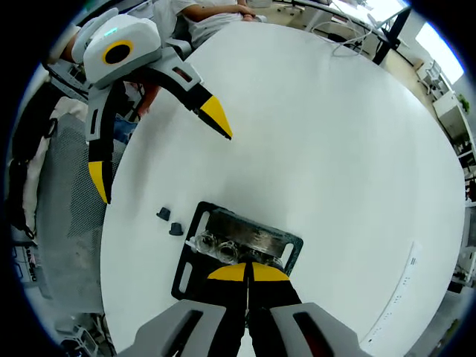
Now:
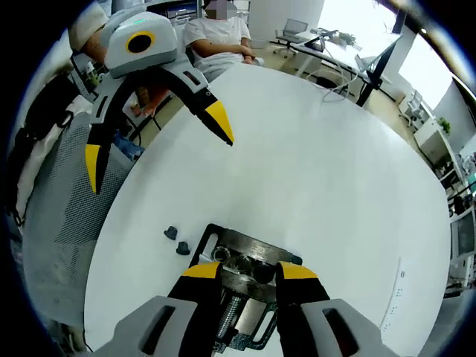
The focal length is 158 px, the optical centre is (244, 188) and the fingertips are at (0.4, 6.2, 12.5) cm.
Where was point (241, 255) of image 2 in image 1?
[229, 241]
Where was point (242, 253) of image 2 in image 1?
[230, 239]
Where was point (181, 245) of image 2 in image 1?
[173, 226]
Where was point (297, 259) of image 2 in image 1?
[298, 241]
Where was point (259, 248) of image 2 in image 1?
[251, 235]
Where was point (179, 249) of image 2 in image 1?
[172, 231]
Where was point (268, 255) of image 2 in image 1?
[258, 241]
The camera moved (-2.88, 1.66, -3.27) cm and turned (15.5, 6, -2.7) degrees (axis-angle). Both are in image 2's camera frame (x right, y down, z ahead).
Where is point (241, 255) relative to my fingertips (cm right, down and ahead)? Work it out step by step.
Same point in image 1: (229, 241)
Lens distortion: small
Without the rotation = (229, 241) rotated by (-15.5, -6, 2.7) degrees = (204, 295)
Parallax in y = 295 - 255 = 40 px
Pixels from centre = 295 - 188 = 107 px
Depth = (focal length × move down - pixels from centre × move ahead) / parallax = (158 × 1.66 - 107 × (-3.27)) / 40 = (262.28 - (-349.89)) / 40 = 612.17 / 40 = 15.3 cm
Right of the camera ≈ -0.4 cm
Down from the camera ≈ 7.0 cm
From the fingertips = (right, down, depth) - fingertips = (-0.4, 7.0, 15.3) - (0.4, 6.2, 12.5) = (-0.8, 0.8, 2.8) cm
Would the fingertips close on that exact spot? no
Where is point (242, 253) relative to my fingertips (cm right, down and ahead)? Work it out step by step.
Same point in image 1: (230, 239)
Lens distortion: small
Without the rotation = (230, 239) rotated by (-15.5, -6, 2.7) degrees = (206, 292)
Parallax in y = 292 - 253 = 39 px
Pixels from centre = 292 - 188 = 104 px
Depth = (focal length × move down - pixels from centre × move ahead) / parallax = (158 × 1.66 - 104 × (-3.27)) / 39 = (262.28 - (-340.08)) / 39 = 602.36 / 39 = 15.4 cm
Right of the camera ≈ -0.3 cm
Down from the camera ≈ 6.7 cm
From the fingertips = (right, down, depth) - fingertips = (-0.3, 6.7, 15.4) - (0.4, 6.2, 12.5) = (-0.7, 0.5, 2.9) cm
Would the fingertips close on that exact spot? no
